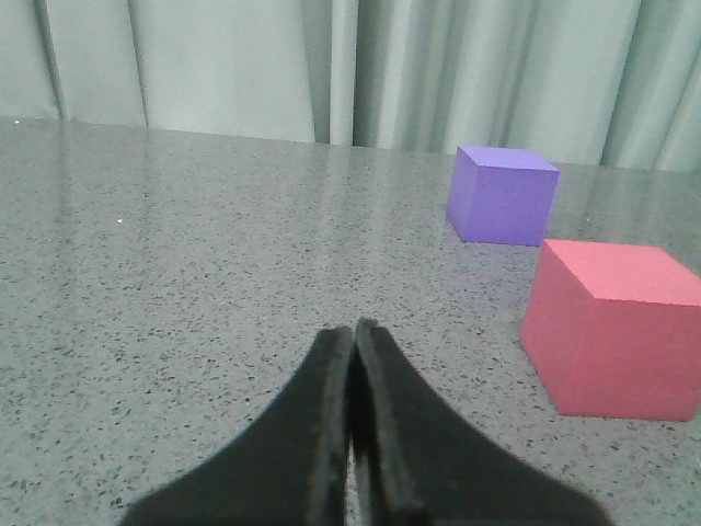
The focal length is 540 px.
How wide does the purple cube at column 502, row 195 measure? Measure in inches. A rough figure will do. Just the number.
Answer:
3
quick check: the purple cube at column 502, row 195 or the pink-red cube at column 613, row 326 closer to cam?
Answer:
pink-red cube
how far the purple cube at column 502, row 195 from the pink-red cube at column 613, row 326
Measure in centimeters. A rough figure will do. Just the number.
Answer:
18
